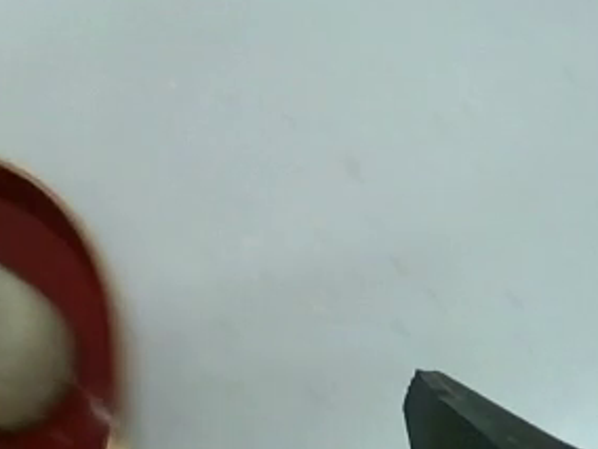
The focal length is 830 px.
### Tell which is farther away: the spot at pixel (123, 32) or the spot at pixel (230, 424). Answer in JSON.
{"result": "spot at pixel (123, 32)"}

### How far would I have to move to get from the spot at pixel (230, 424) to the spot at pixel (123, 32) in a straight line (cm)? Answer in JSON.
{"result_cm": 24.6}

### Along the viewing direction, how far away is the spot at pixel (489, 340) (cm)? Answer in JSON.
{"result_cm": 33.5}

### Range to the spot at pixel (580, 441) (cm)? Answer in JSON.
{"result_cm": 30.8}

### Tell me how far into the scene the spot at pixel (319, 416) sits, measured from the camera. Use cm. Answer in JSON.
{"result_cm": 32.8}

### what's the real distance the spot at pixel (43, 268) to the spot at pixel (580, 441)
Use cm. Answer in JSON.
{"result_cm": 24.2}

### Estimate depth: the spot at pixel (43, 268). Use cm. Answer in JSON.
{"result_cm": 38.2}

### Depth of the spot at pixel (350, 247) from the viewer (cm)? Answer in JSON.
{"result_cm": 36.8}

